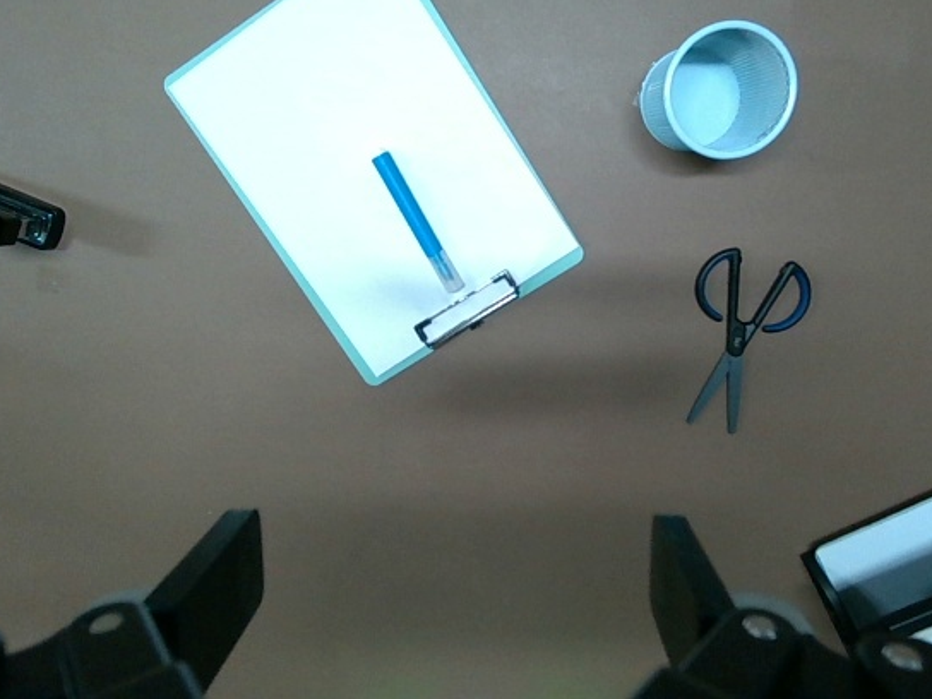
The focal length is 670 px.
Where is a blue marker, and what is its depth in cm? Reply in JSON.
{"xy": [389, 172], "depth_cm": 53.5}
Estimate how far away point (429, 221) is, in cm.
55.7
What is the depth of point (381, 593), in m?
0.626
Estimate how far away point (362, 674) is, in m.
0.642
